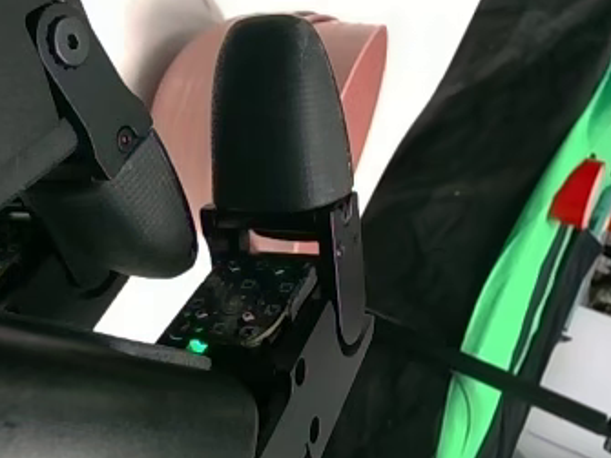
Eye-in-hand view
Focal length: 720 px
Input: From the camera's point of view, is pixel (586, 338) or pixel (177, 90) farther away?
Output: pixel (586, 338)
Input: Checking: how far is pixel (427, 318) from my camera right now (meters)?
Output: 0.927 m
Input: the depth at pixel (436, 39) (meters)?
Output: 0.703 m
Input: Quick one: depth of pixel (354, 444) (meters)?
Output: 0.909 m
